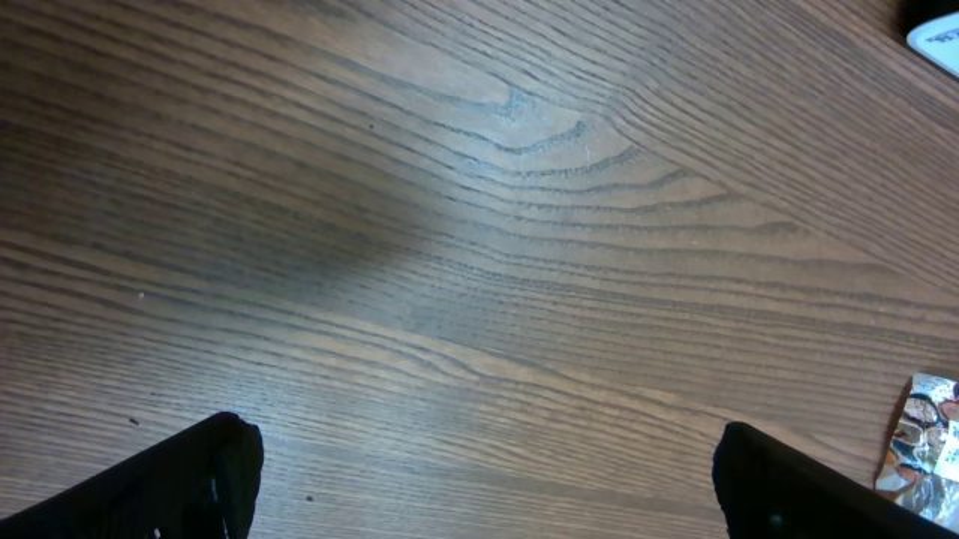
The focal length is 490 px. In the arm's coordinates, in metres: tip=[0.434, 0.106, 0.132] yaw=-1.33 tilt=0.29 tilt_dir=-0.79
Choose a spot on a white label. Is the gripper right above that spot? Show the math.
White label: at (934, 36)
Going straight down, the gripper lands at: (404, 254)
Offset right in the picture ≈ 0.257 m
Offset up in the picture ≈ 0.102 m
Picture right, in the arm's axes = (cos(yaw), sin(yaw)) = (cos(-1.33), sin(-1.33)) = (0.238, -0.971)
Picture up, in the arm's axes = (-sin(yaw), cos(yaw)) = (0.971, 0.238)
Move = offset right × picture right + offset up × picture up = 0.257 × (0.238, -0.971) + 0.102 × (0.971, 0.238) = (0.160, -0.225) m
Target = tip + move = (0.434, 0.106) + (0.160, -0.225) = (0.594, -0.119) m
Length of the move = √(0.160² + (-0.225)²) = 0.276 m
Lined up (within 0.02 m)? 0.276 ≥ 0.02, so no
